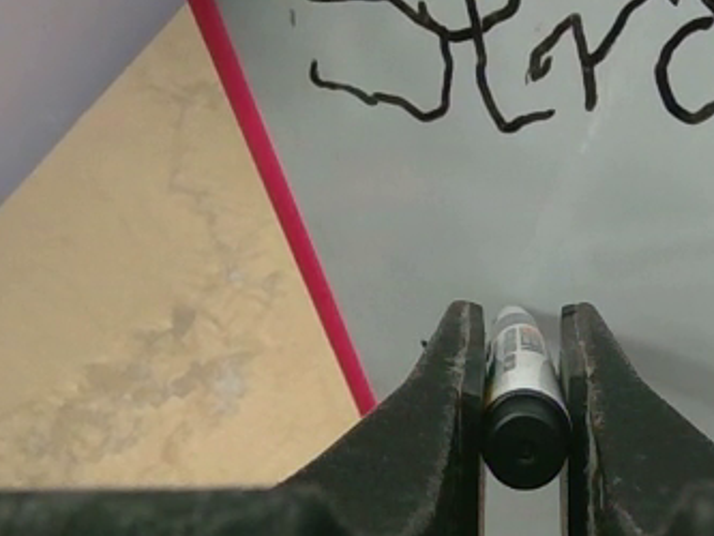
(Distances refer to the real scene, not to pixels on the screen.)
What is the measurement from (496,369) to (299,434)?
32.0 centimetres

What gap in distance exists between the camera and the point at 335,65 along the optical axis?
20.7 cm

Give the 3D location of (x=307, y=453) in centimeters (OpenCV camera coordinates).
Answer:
(-1.9, 8.1, 42.7)

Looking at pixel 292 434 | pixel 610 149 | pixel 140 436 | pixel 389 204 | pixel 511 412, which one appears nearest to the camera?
pixel 511 412

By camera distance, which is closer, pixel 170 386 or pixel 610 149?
pixel 610 149

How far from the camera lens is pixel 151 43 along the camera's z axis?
639 mm

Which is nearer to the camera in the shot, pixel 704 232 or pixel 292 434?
pixel 704 232

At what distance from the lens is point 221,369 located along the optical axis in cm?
47.1

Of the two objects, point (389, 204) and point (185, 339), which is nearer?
point (389, 204)

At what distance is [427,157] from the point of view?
8.34 inches

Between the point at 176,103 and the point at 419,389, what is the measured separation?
515mm

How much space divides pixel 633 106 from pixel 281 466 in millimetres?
287

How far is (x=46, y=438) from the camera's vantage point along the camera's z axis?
496 millimetres

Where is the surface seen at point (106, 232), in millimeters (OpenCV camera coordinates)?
(-137, -21, 558)

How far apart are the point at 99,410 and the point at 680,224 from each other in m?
0.362

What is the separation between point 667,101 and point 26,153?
21.18 inches

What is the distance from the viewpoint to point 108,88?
2.068 ft

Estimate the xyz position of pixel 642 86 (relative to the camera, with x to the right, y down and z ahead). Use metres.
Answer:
(0.057, -0.036, 0.180)

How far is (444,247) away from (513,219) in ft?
0.068

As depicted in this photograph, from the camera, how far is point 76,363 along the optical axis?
0.515m

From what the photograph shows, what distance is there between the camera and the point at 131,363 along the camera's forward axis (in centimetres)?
49.9

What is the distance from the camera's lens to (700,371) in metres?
0.219

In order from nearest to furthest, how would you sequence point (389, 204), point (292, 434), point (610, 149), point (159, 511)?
point (159, 511) → point (610, 149) → point (389, 204) → point (292, 434)
